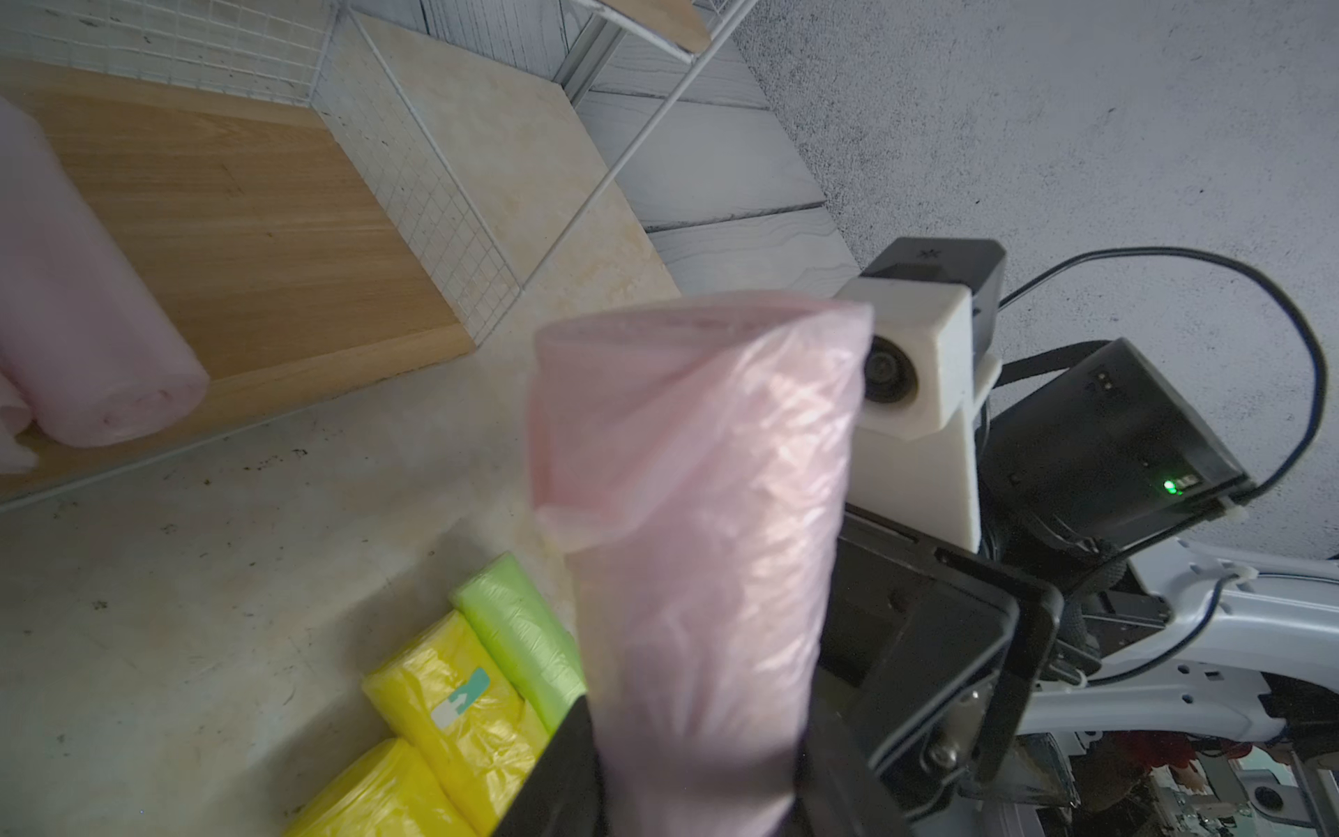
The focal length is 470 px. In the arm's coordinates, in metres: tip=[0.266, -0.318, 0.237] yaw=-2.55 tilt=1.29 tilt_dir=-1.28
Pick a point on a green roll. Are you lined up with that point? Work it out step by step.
Green roll: at (527, 640)
Spot straight below the gripper: (371, 783)
Gap right in the picture ≈ 0.054 m
Gap up in the picture ≈ 0.064 m
Picture right, in the arm's axes = (cos(yaw), sin(yaw)) = (cos(-2.55), sin(-2.55)) = (-0.830, -0.558)
Picture up, in the arm's axes = (-sin(yaw), cos(yaw)) = (0.558, -0.830)
Move = gap right × picture right + gap up × picture up = 0.054 × (-0.830, -0.558) + 0.064 × (0.558, -0.830) = (-0.009, -0.083) m
Goal = tip + move = (0.266, -0.318) + (-0.009, -0.083) = (0.257, -0.401) m
Distance to move = √((-0.009)² + (-0.083)²) = 0.083 m
Lined up (within 0.02 m)? 0.083 ≥ 0.02, so no
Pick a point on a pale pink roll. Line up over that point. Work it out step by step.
Pale pink roll: at (685, 376)
Spot straight below the gripper: (371, 783)
Gap right in the picture ≈ -0.048 m (as if seen from straight overhead; perspective puts the point's pixel right of the landing spot)
Gap up in the picture ≈ 0.019 m
Picture right, in the arm's axes = (cos(yaw), sin(yaw)) = (cos(-2.55), sin(-2.55)) = (-0.830, -0.558)
Picture up, in the arm's axes = (-sin(yaw), cos(yaw)) = (0.558, -0.830)
Move = gap right × picture right + gap up × picture up = -0.048 × (-0.830, -0.558) + 0.019 × (0.558, -0.830) = (0.050, 0.011) m
Goal = tip + move = (0.266, -0.318) + (0.050, 0.011) = (0.316, -0.307) m
Distance to move = √(0.050² + 0.011²) = 0.051 m
Lined up before moving (within 0.02 m)? 0.051 ≥ 0.02, so no
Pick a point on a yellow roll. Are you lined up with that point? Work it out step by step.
Yellow roll: at (443, 695)
Spot straight below the gripper: (371, 783)
Gap right in the picture ≈ 0.017 m
Gap up in the picture ≈ 0.032 m
Picture right, in the arm's axes = (cos(yaw), sin(yaw)) = (cos(-2.55), sin(-2.55)) = (-0.830, -0.558)
Picture up, in the arm's axes = (-sin(yaw), cos(yaw)) = (0.558, -0.830)
Move = gap right × picture right + gap up × picture up = 0.017 × (-0.830, -0.558) + 0.032 × (0.558, -0.830) = (0.004, -0.036) m
Goal = tip + move = (0.266, -0.318) + (0.004, -0.036) = (0.270, -0.354) m
Distance to move = √(0.004² + (-0.036)²) = 0.036 m
Lined up (within 0.02 m)? 0.036 ≥ 0.02, so no
